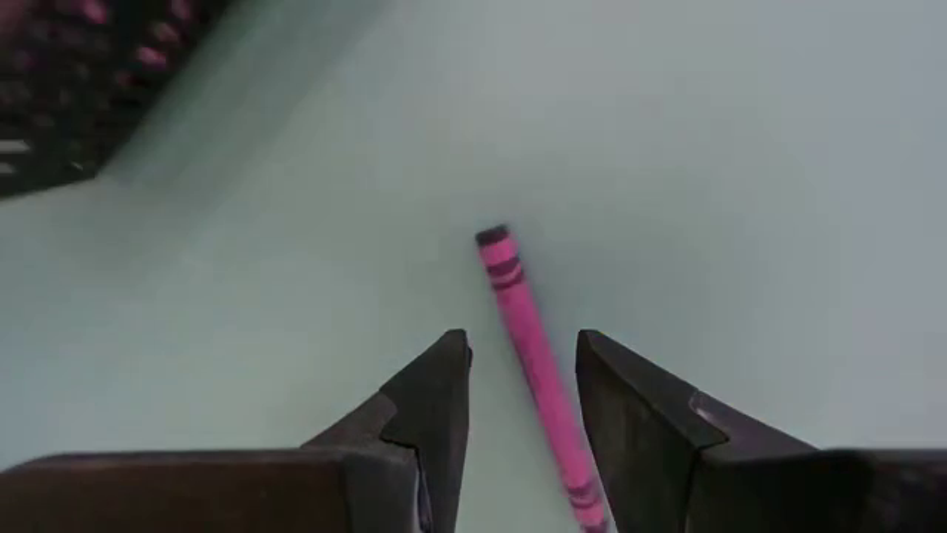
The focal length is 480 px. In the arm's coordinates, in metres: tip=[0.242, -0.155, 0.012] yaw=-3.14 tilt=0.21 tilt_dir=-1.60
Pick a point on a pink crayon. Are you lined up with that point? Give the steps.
Pink crayon: at (531, 356)
Going straight down, the gripper lands at: (522, 354)
Gap right in the image: about 0.002 m
Gap up in the image: about 0.002 m
Image right, in the arm's axes = (cos(yaw), sin(yaw)) = (cos(-3.14), sin(-3.14)) = (-1.000, -0.002)
Image up, in the arm's axes = (-sin(yaw), cos(yaw)) = (0.002, -1.000)
Move = gap right * image right + gap up * image up = 0.002 * (-1.000, -0.002) + 0.002 * (0.002, -1.000) = (-0.002, -0.002) m
New position = tip + move = (0.242, -0.155) + (-0.002, -0.002) = (0.240, -0.157) m
Distance to move = sqrt((-0.002)^2 + (-0.002)^2) = 0.003 m
Lined up (within 0.02 m)? 0.003 < 0.02, so yes
